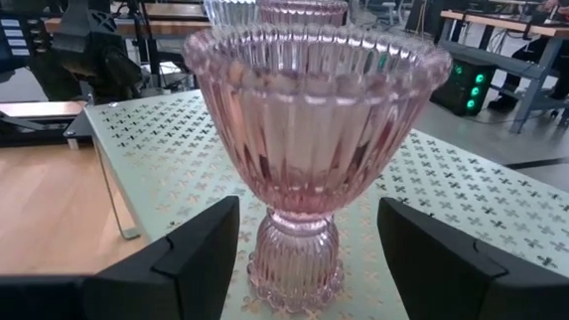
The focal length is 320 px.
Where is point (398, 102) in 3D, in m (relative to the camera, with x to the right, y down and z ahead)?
(0.025, -0.012, 0.069)

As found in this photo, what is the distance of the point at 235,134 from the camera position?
81 mm

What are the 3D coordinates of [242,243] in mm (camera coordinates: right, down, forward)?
(-18, 36, 140)

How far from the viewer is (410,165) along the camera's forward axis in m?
0.213

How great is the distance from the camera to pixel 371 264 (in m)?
0.129

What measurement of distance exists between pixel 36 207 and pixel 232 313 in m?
0.359

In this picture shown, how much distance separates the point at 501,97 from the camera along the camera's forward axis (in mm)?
3222

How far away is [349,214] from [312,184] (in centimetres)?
7.8

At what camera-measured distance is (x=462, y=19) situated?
3102mm

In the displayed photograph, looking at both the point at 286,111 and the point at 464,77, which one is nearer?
the point at 286,111

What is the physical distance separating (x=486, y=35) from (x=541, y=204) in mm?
3900

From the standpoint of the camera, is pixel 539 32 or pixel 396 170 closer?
pixel 396 170

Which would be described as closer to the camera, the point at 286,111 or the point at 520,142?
the point at 286,111

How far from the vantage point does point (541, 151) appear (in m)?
2.480

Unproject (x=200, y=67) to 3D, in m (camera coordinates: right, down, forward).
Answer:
(-0.020, -0.022, 0.075)

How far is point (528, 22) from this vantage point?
102.12 inches

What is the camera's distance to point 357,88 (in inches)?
2.56

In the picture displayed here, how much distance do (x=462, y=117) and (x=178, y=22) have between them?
259.6cm

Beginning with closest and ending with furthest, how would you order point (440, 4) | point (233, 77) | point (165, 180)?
point (233, 77), point (165, 180), point (440, 4)

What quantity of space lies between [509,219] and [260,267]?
0.138 metres

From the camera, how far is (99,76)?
45.4cm

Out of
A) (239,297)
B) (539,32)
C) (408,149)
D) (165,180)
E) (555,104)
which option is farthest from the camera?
(555,104)

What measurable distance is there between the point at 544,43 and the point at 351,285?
3.499 metres
